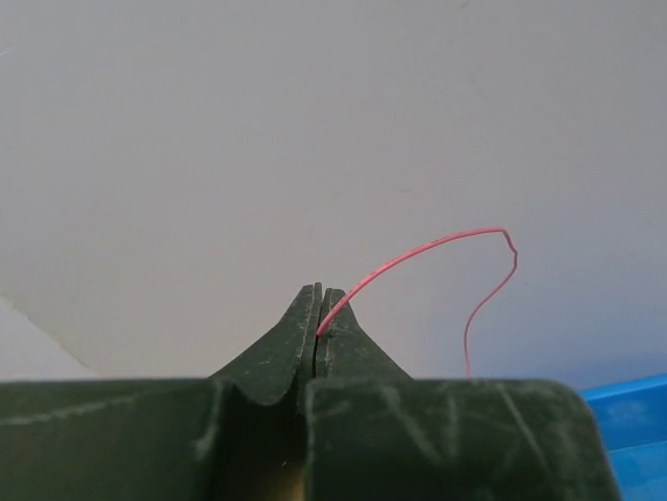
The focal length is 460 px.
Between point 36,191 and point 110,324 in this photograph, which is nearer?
point 36,191

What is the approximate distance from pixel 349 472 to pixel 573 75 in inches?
12.87

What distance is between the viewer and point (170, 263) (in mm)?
435

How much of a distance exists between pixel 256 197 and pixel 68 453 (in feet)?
1.152

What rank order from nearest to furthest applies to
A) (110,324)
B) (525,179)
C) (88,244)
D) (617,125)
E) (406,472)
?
1. (406,472)
2. (617,125)
3. (525,179)
4. (88,244)
5. (110,324)

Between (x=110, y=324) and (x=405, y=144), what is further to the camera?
(x=110, y=324)

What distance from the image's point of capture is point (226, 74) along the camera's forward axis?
30.7 centimetres

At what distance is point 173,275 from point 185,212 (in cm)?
8.3

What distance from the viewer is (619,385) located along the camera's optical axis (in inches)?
17.66

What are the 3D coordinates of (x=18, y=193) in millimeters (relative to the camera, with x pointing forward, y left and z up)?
(395, 271, 49)

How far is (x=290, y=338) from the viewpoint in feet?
0.324

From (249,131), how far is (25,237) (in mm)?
257

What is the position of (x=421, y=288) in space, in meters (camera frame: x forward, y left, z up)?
(0.426, -0.082, -0.035)

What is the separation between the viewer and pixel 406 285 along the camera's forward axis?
1.391ft

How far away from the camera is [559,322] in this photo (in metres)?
0.438

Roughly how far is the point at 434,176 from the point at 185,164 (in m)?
0.194

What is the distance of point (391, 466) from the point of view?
0.030m

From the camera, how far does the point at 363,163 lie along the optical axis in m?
0.345

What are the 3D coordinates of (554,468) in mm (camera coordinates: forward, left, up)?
(30, -14, -14)

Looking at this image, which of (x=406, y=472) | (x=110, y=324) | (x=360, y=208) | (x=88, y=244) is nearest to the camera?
(x=406, y=472)

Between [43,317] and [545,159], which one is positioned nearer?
[545,159]

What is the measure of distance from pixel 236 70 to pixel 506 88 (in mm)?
179

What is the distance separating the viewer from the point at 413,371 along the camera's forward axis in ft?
1.672
